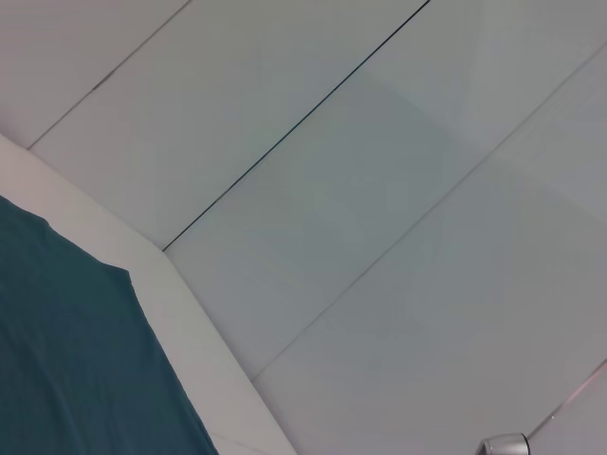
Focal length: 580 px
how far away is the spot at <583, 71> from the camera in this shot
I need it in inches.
41.7 inches from the camera.
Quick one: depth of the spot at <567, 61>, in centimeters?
The spot at <567, 61> sits about 107.9 centimeters away.
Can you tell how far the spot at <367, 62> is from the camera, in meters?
Maybe 1.222 meters.
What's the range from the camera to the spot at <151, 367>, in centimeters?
It's 67.6 centimeters away.
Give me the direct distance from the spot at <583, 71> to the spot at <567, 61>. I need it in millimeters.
Around 37 millimeters.
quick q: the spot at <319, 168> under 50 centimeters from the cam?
no
